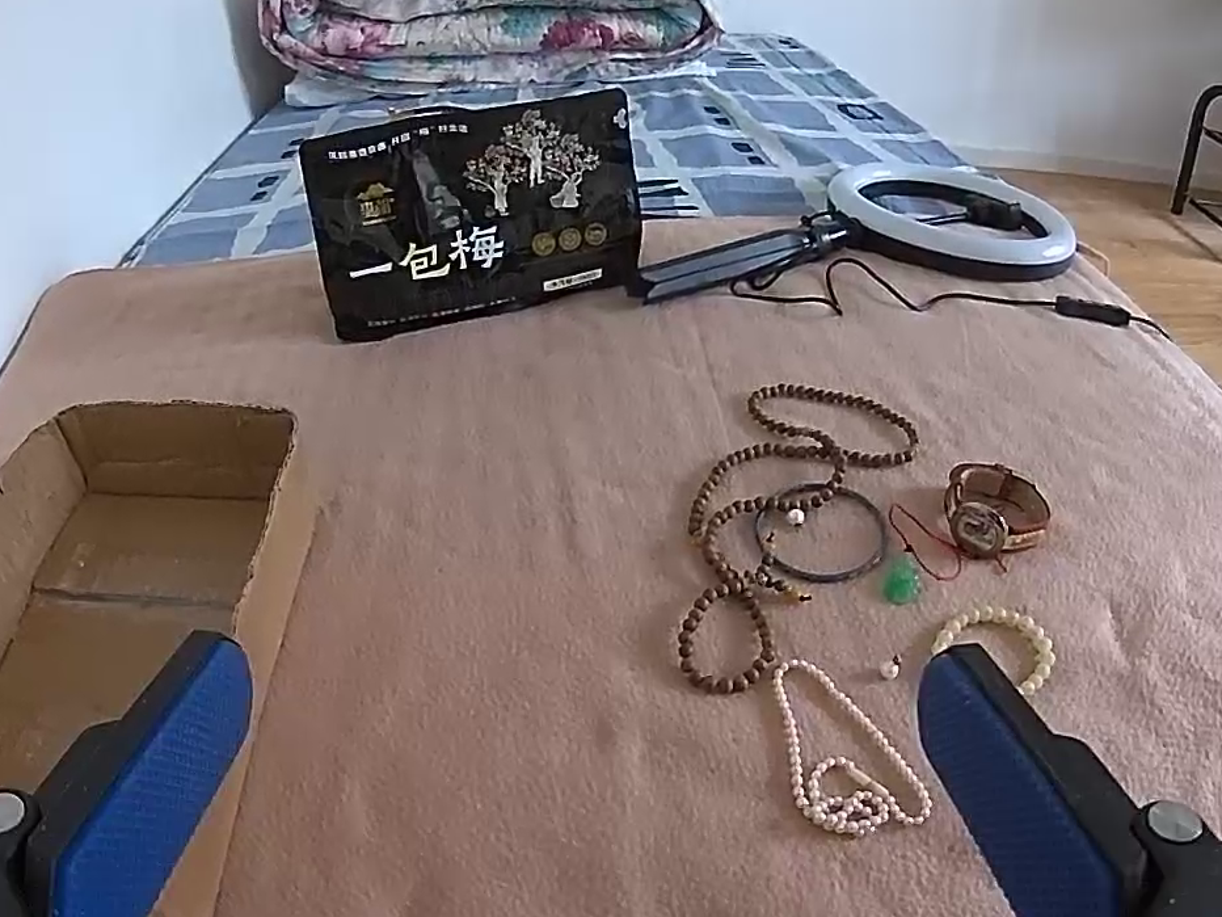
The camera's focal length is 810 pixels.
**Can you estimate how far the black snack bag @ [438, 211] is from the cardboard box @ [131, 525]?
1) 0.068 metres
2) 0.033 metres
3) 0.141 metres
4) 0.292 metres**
4)

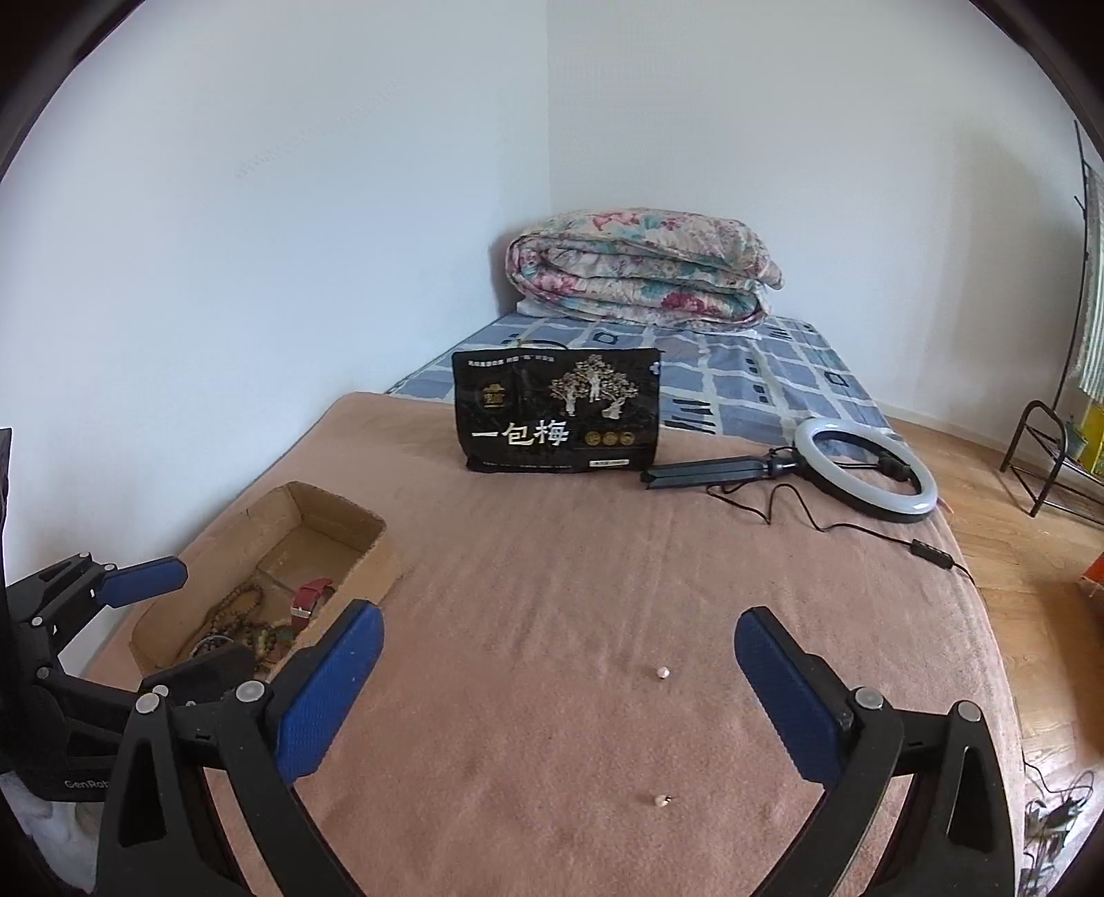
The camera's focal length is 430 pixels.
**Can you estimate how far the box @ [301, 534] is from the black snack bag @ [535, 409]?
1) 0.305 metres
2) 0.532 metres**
1)

